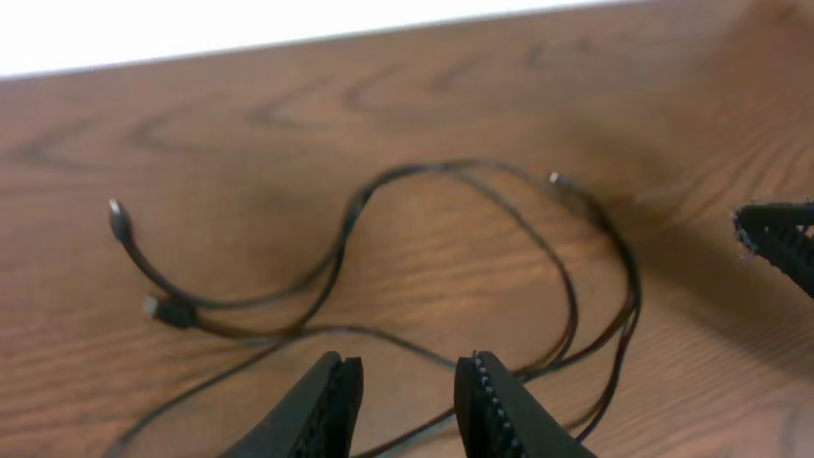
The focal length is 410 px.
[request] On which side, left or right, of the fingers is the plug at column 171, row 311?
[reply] left
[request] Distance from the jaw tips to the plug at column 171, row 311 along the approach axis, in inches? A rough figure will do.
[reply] about 7 in
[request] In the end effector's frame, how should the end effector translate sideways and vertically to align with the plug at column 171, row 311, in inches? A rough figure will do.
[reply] 7 in left, then 5 in down
